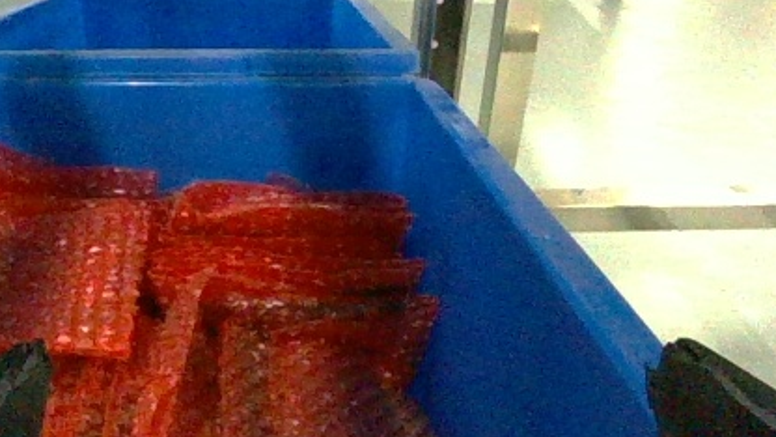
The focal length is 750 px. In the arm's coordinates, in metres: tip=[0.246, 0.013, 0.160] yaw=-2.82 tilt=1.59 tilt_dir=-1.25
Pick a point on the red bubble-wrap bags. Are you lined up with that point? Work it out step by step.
Red bubble-wrap bags: at (228, 346)
Spot straight below the gripper: below the picture
Gap right in the picture: about -0.035 m
Gap up in the picture: about 0.211 m
Picture right, in the arm's axes = (cos(yaw), sin(yaw)) = (cos(-2.82), sin(-2.82)) = (-0.949, -0.316)
Picture up, in the arm's axes = (-sin(yaw), cos(yaw)) = (0.316, -0.949)
Move = gap right * picture right + gap up * picture up = -0.035 * (-0.949, -0.316) + 0.211 * (0.316, -0.949) = (0.100, -0.189) m
New position = tip + move = (0.246, 0.013) + (0.100, -0.189) = (0.346, -0.176) m
Distance to move = sqrt(0.100^2 + (-0.189)^2) = 0.214 m
Lined up (within 0.02 m)? 0.214 >= 0.02, so no
